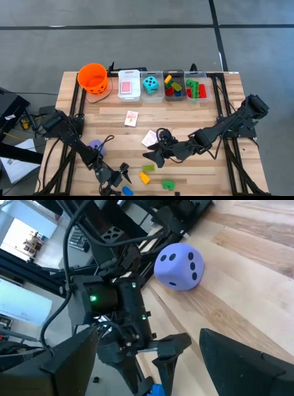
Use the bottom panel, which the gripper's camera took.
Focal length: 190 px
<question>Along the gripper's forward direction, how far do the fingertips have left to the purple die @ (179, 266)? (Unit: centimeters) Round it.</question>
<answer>29</answer>
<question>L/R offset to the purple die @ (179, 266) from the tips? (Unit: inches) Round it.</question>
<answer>right 3</answer>
